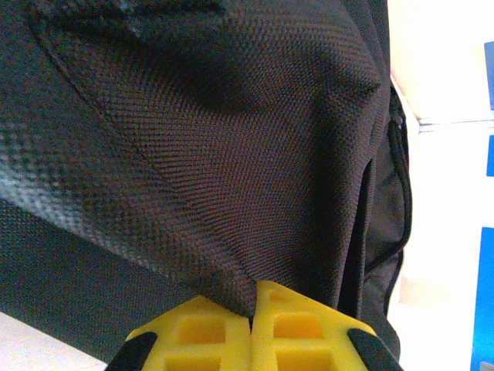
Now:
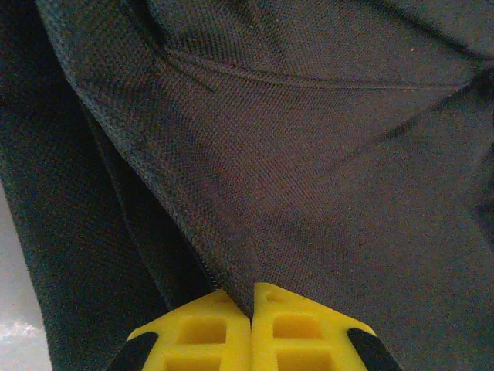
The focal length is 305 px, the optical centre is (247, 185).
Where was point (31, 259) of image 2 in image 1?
out of view
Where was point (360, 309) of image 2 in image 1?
hidden
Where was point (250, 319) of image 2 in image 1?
on the gripper
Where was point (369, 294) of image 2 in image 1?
hidden
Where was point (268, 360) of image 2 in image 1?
on the gripper
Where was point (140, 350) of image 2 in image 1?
on the gripper
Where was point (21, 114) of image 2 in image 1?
out of view
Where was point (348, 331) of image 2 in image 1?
on the gripper
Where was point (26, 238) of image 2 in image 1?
out of view
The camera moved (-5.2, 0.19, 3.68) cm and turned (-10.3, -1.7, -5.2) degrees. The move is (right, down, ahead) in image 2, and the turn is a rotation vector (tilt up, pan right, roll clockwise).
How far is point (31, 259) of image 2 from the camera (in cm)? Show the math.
In image 1: out of view, so can't triangulate
Estimated depth ≈ 7.8 cm
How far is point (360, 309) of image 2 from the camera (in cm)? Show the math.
In image 1: hidden, so can't triangulate
Estimated depth ≈ 15.4 cm
